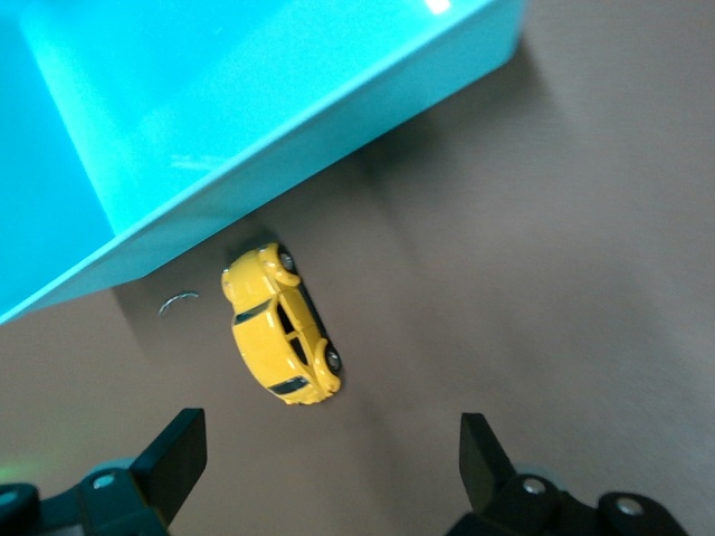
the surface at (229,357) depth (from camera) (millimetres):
319
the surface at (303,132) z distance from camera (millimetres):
168
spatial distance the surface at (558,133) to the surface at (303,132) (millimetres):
136
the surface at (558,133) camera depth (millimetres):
221
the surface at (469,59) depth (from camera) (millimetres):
181
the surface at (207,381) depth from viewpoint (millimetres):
329
